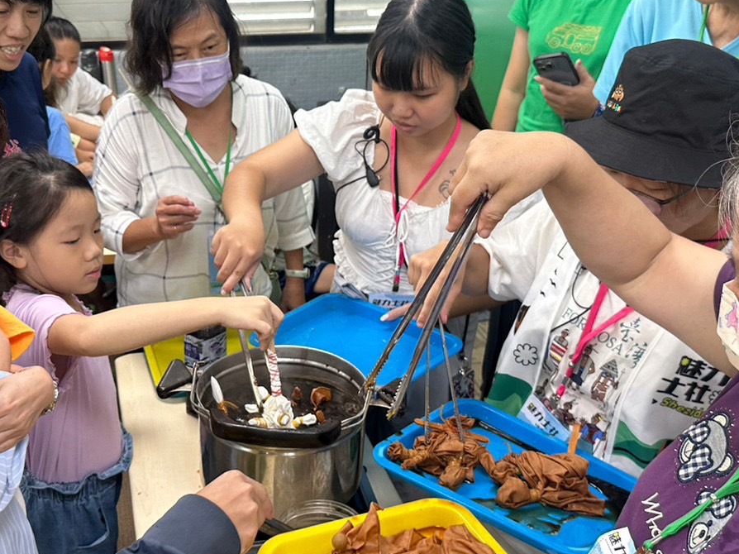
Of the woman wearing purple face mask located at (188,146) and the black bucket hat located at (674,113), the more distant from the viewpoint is the woman wearing purple face mask.
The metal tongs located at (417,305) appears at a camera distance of 4.0 ft.
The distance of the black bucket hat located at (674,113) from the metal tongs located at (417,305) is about 1.5 ft.
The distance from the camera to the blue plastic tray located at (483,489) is 4.1 ft.
